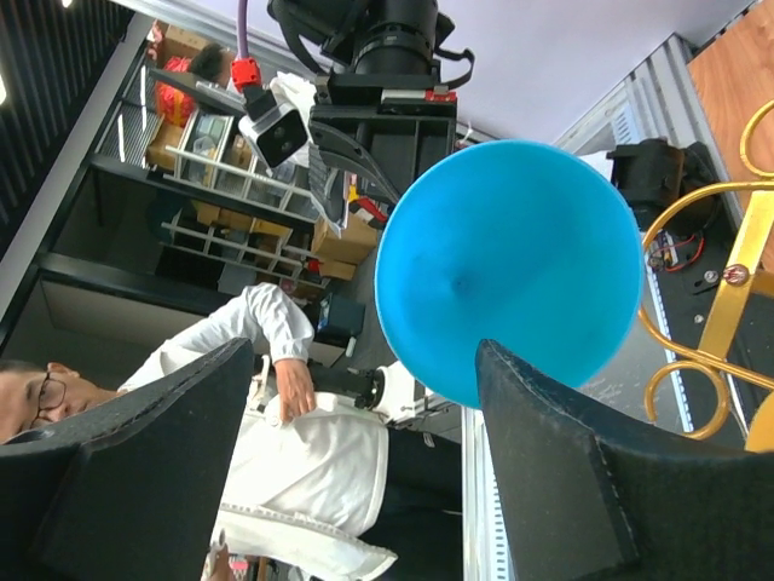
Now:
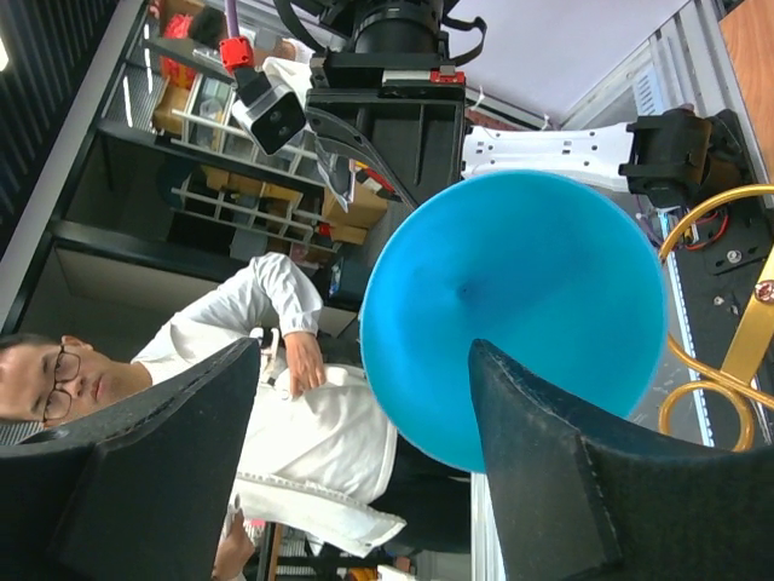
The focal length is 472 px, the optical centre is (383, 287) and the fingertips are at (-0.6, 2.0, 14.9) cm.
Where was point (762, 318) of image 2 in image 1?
[732, 300]
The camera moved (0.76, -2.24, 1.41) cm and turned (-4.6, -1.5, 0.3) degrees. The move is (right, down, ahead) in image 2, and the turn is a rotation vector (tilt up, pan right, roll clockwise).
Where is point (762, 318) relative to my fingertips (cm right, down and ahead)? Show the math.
Match in image 1: (732, 300)
Lens distortion: small
Corrected for the turn = (732, 300) rotated by (4.6, 1.5, -0.3) degrees = (752, 260)
Disparity in y = 260 - 318 = -58 px
Pixels from centre = 260 - 287 = -27 px
Depth = (focal length * move down - pixels from centre * move ahead) / disparity = (472 * (-2.24) - (-27) * 1.41) / (-58) = (-1057.28 - (-38.07)) / (-58) = -1019.21 / (-58) = 17.6 cm
Right of the camera ~ 14.3 cm
Down from the camera ~ 1.2 cm
Offset = (right, down, depth) - fingertips = (14.3, 1.2, 17.6) - (-0.6, 2.0, 14.9) = (14.9, -0.8, 2.7) cm
If I closed now, would that point be between the fingertips? no
